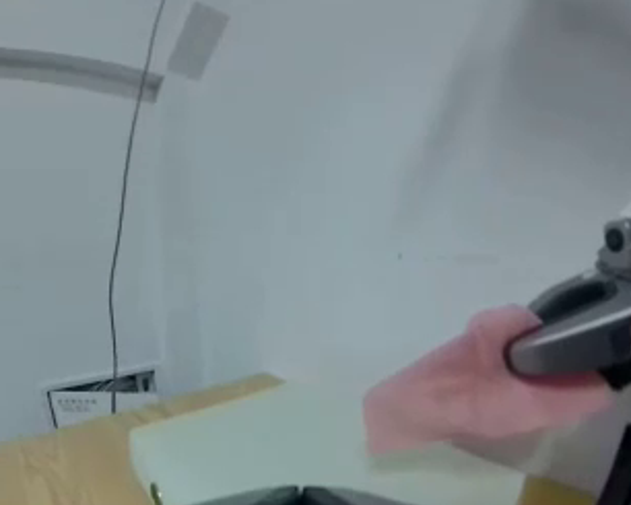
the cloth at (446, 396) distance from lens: 18.7 centimetres
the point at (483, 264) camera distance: 36.3 centimetres
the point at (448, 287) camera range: 38.8 centimetres
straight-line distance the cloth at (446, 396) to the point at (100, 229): 79.7 centimetres
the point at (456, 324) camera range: 37.3 centimetres
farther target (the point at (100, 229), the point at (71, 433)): The point at (100, 229)
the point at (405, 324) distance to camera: 42.1 centimetres
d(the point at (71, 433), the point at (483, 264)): 59.8 centimetres
